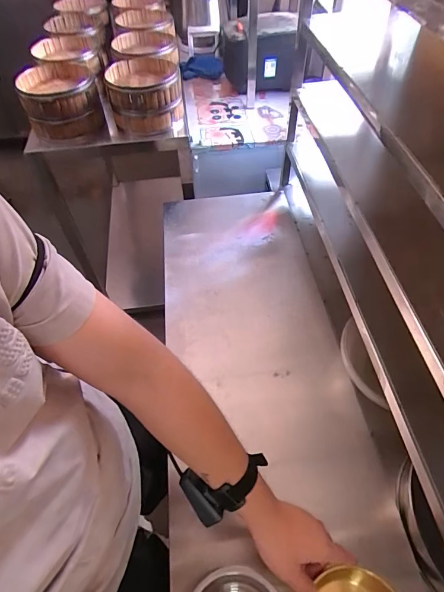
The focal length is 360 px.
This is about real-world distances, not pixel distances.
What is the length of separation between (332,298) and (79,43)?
3.845 ft

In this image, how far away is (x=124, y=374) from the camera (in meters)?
0.36

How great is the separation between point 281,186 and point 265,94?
1.940ft

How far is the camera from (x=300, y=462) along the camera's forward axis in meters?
0.79

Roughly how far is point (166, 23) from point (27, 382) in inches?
56.72

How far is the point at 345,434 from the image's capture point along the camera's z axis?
757 millimetres

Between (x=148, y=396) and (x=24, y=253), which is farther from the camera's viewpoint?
(x=148, y=396)

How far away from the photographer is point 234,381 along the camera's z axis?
32.12 inches

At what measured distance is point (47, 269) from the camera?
0.29 metres

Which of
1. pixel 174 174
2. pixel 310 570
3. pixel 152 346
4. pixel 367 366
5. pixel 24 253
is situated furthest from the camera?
pixel 174 174

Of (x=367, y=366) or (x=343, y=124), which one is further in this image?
(x=343, y=124)

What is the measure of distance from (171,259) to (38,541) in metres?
0.84

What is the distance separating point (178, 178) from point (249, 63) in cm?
84.1

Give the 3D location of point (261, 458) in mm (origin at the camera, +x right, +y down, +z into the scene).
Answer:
(51, 212, 465)

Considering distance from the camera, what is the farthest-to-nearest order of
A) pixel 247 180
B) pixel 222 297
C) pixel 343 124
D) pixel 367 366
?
1. pixel 247 180
2. pixel 343 124
3. pixel 222 297
4. pixel 367 366

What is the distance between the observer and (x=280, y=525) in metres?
0.44

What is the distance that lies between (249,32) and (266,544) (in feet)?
5.14

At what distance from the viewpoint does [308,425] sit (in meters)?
0.78

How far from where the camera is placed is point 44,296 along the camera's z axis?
0.28 metres

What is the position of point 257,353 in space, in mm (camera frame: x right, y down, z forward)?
(81, 133, 820)

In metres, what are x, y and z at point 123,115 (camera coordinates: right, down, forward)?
(-0.287, -0.524, 1.035)

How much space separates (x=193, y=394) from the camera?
39.8 centimetres
